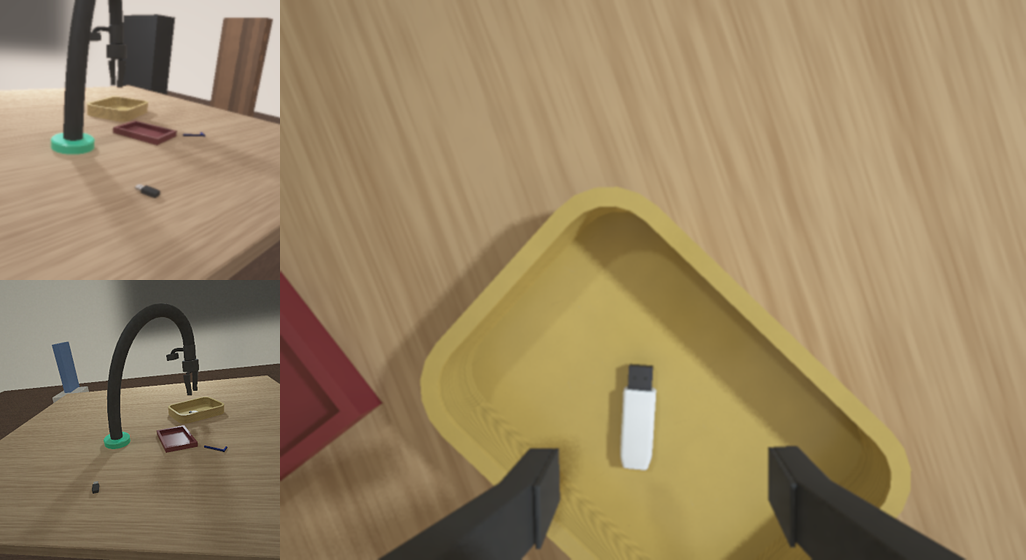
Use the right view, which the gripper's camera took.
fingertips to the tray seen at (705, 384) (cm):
8
